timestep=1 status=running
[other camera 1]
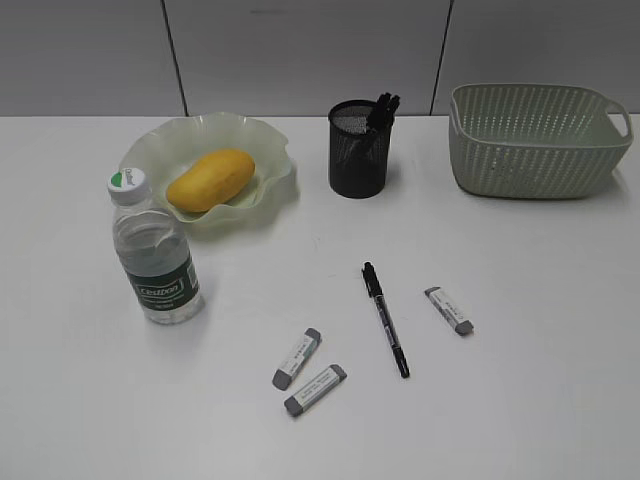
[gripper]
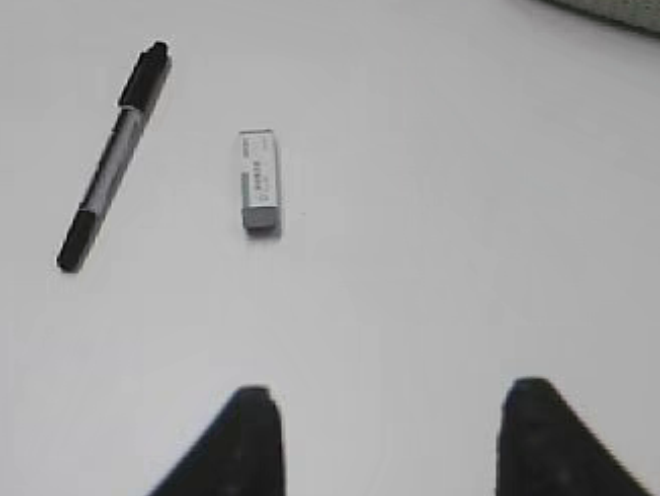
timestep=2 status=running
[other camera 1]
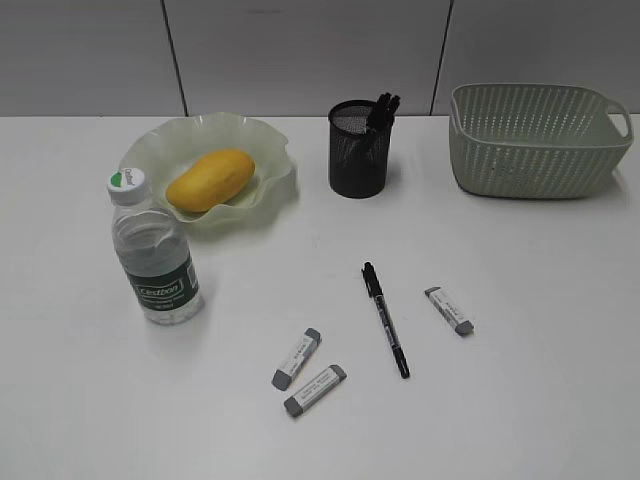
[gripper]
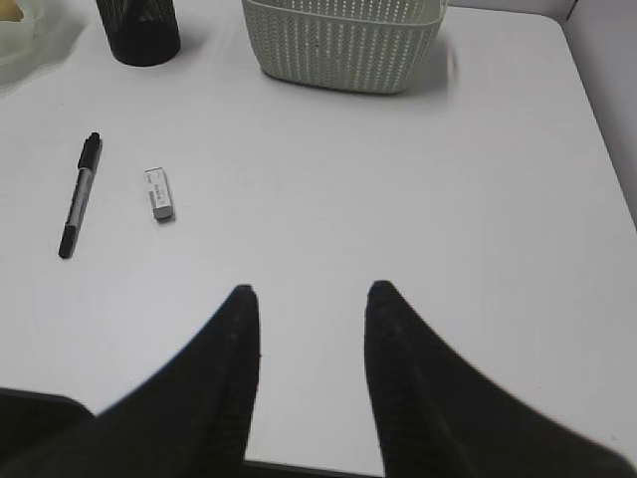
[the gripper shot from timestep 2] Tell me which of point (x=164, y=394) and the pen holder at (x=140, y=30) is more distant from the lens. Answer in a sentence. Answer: Given point (x=164, y=394) and the pen holder at (x=140, y=30), the farther one from the lens is the pen holder at (x=140, y=30).
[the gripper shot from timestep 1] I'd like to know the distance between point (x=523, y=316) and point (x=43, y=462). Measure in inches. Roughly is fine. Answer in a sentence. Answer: The distance of point (x=523, y=316) from point (x=43, y=462) is about 7 inches.
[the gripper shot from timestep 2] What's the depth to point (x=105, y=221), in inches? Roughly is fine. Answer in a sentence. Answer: The camera is separated from point (x=105, y=221) by 16 inches.
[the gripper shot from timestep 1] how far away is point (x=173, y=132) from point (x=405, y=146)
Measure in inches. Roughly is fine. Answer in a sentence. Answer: The direct distance between point (x=405, y=146) and point (x=173, y=132) works out to 4 inches.
